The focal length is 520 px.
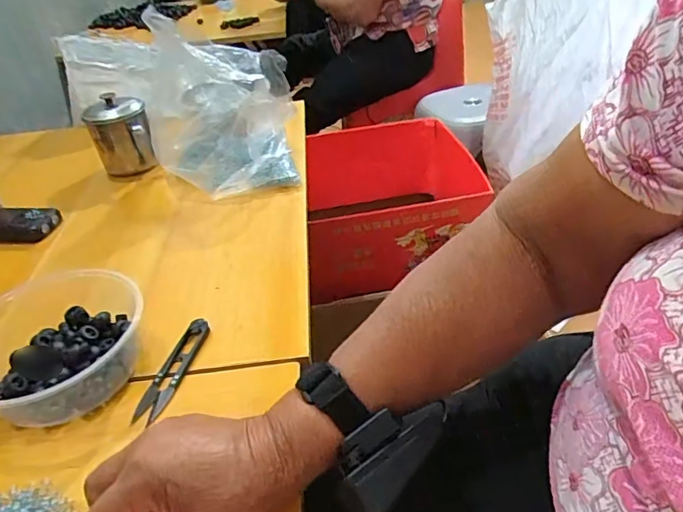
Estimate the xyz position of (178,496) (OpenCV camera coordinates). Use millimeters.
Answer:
(-85, 126, 273)

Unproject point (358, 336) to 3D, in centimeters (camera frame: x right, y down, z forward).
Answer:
(1.1, 5.2, 33.2)

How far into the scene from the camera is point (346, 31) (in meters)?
1.419

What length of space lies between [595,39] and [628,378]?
0.881 m

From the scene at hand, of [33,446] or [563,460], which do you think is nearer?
[563,460]

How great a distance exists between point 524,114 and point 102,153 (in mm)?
769

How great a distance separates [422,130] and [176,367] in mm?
857

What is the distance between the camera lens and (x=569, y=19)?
2.986ft

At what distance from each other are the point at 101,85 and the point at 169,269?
1.502 ft

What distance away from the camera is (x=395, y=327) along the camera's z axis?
1.039 feet

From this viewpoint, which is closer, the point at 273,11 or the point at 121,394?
the point at 121,394

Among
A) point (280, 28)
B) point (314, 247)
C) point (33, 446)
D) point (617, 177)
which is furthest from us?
point (280, 28)

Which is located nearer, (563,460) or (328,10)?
(563,460)

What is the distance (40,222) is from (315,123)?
42.37 inches

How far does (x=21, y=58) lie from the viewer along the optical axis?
1.107m

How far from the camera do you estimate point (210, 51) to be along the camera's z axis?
24.95 inches

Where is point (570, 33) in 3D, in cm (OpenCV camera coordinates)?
(40.9, -39.8, 91.8)

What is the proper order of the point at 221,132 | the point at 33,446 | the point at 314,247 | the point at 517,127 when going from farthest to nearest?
the point at 517,127, the point at 314,247, the point at 221,132, the point at 33,446

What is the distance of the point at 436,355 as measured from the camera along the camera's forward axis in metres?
0.314

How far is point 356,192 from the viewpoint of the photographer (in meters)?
1.193

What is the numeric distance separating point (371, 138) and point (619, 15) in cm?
51.2

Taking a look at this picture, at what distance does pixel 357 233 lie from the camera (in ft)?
2.840

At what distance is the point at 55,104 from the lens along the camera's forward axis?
1.203 m
